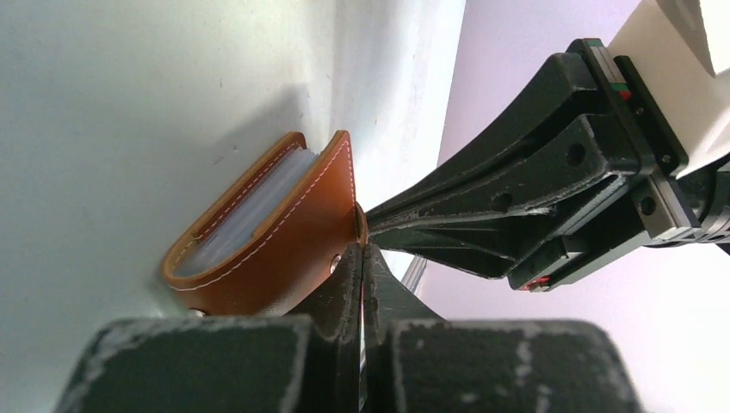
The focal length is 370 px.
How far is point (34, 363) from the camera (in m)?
0.072
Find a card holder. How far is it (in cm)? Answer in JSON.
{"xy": [264, 279], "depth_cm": 11.0}
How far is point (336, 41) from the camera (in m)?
0.160
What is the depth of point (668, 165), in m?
0.116
